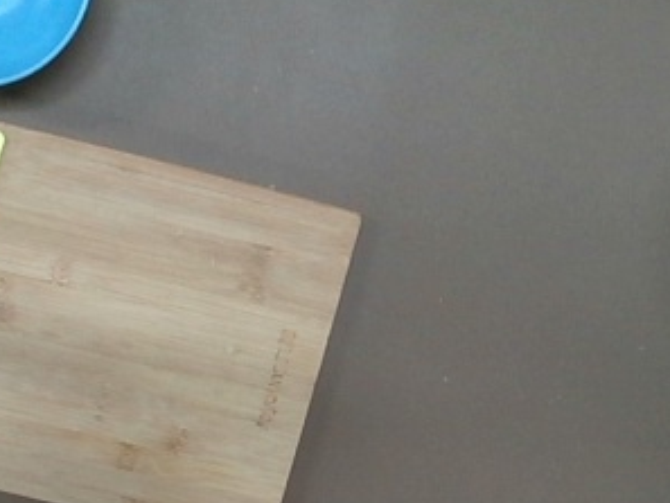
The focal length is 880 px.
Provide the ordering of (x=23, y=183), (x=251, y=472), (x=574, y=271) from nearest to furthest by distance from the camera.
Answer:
1. (x=23, y=183)
2. (x=251, y=472)
3. (x=574, y=271)

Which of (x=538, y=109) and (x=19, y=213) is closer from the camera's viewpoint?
(x=19, y=213)

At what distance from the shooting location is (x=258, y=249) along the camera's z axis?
0.566 meters

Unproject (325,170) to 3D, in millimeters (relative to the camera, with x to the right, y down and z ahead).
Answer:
(-8, -51, 582)

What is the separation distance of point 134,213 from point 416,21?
0.698ft

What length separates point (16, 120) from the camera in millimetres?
546

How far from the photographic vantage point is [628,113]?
2.009 feet

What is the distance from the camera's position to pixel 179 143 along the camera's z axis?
565mm

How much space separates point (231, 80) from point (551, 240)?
0.235 meters

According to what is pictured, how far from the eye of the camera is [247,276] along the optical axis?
0.566m

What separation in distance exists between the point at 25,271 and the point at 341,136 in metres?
0.220

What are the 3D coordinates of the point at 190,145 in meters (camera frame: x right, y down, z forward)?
(-0.094, -0.067, 0.567)

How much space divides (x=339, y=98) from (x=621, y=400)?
284 millimetres

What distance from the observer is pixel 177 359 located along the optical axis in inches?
22.19

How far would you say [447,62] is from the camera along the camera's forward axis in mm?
590

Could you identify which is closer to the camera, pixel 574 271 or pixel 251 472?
pixel 251 472

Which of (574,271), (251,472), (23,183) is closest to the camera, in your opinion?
(23,183)

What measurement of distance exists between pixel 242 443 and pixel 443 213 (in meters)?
0.201

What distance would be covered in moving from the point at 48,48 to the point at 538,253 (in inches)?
13.32

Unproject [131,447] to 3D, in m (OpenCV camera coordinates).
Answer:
(-0.136, 0.131, 0.564)

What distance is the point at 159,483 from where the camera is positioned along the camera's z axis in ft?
1.869

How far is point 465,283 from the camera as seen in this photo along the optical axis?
0.605 metres

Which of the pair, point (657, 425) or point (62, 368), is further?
point (657, 425)
